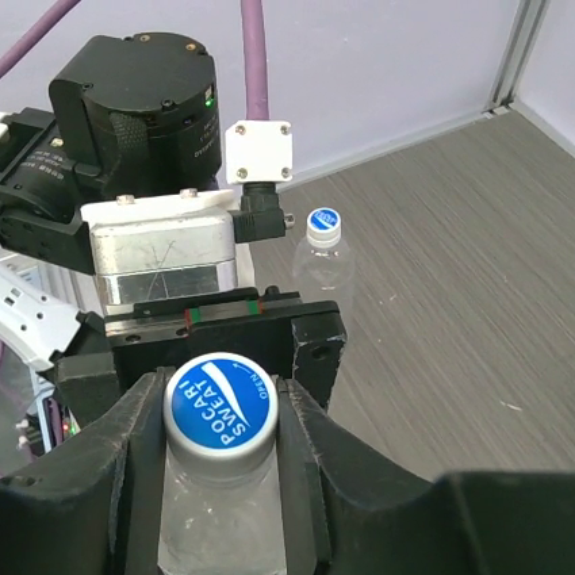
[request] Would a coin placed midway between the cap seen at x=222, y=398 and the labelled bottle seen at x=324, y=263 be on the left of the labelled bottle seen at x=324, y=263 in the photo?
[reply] Yes
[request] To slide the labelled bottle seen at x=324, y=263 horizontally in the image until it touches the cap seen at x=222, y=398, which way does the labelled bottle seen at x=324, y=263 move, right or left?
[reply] Left
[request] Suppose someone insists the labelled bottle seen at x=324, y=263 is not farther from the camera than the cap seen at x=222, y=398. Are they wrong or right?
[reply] Wrong
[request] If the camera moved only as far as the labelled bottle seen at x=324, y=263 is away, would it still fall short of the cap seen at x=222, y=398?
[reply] No
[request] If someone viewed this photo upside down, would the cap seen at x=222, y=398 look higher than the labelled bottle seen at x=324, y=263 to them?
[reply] Yes
